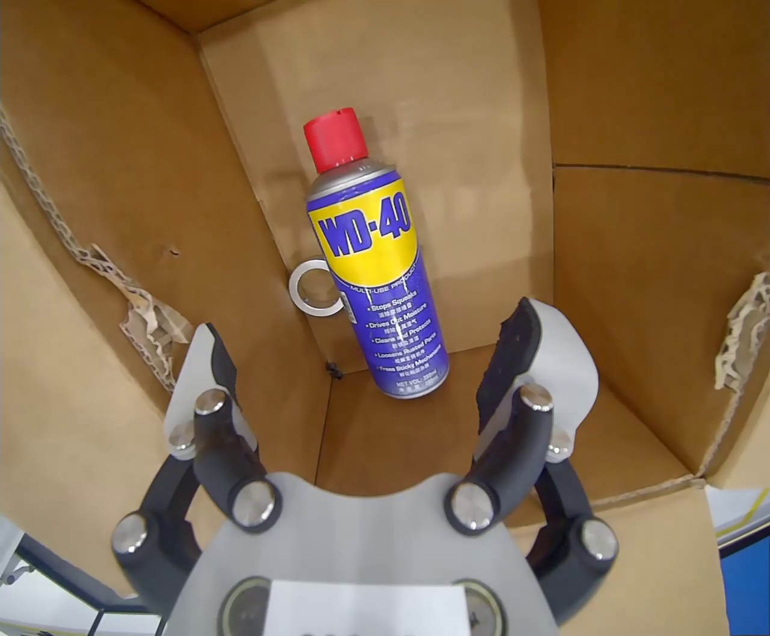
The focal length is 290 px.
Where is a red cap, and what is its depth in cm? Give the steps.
Pixel: (335, 138)
Edge pixels: (309, 147), (360, 130)
Size in pixels = √((360 - 309)² + (147 - 130)²) = 54 px
Physical size ≈ 3.0 cm
Depth = focal length × physical size / size in pixels = 290 × 3.0 / 54 = 16.1 cm
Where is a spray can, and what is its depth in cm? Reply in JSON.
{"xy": [359, 215], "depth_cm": 15.9}
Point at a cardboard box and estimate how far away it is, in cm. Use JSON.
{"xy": [159, 126], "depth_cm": 12.8}
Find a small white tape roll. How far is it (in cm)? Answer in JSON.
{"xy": [303, 268], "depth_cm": 22.6}
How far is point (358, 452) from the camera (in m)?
0.217
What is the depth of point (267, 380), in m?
0.176
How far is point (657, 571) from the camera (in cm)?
13.2
